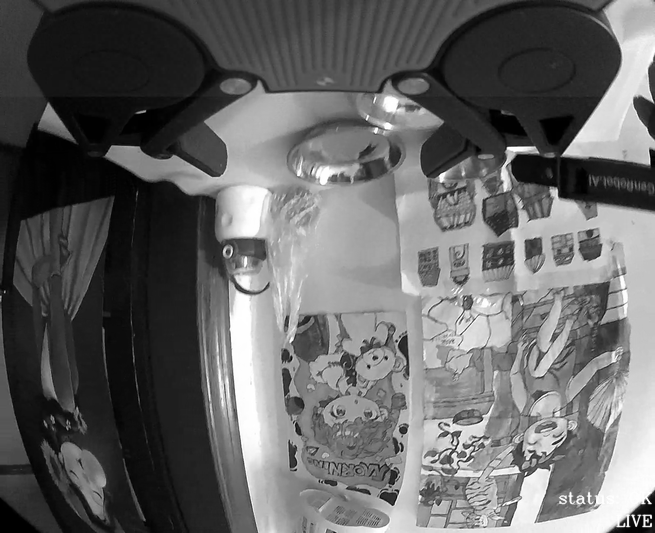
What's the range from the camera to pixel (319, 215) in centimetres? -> 59.6 cm.
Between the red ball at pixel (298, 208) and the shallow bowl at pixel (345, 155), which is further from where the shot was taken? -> The red ball.
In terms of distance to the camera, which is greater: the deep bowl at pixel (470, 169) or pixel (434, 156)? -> The deep bowl at pixel (470, 169).
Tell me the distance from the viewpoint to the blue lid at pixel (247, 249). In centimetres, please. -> 51.7 cm.
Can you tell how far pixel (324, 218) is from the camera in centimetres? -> 59.5 cm.
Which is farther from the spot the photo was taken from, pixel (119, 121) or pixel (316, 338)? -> Pixel (316, 338).
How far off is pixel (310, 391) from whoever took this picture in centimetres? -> 55.4 cm.
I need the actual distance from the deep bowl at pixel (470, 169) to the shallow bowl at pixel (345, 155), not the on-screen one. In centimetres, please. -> 19.0 cm.
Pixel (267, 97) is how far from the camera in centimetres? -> 30.9 cm.
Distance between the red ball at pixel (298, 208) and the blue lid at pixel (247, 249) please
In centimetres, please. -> 11.6 cm.
